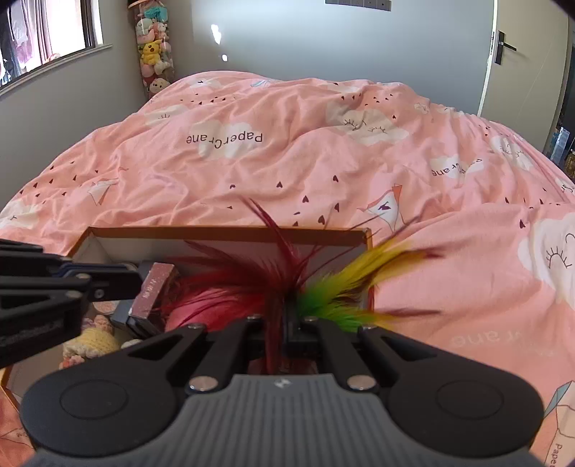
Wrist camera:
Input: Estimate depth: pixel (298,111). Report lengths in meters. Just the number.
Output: 0.573
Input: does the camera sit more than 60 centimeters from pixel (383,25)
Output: Yes.
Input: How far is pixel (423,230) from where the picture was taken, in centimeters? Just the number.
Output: 31.9
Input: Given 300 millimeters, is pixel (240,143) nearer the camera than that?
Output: No.
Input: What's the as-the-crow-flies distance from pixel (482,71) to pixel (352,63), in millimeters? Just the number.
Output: 963
